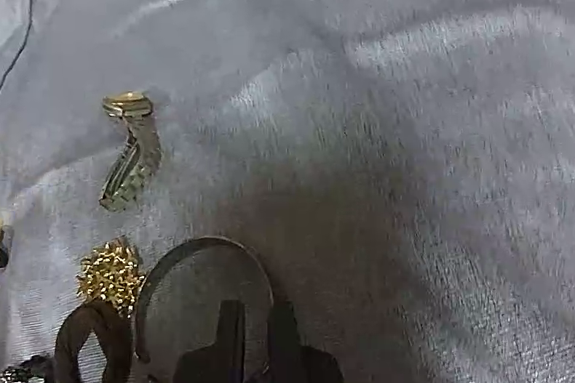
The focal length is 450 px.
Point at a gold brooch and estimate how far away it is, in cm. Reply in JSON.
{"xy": [112, 275], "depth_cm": 18.2}
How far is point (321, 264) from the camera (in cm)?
14.9
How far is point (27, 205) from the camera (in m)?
0.256
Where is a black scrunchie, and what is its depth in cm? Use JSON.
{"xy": [95, 317], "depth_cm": 17.3}
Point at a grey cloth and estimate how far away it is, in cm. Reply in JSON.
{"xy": [484, 55], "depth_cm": 15.3}
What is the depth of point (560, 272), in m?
0.111
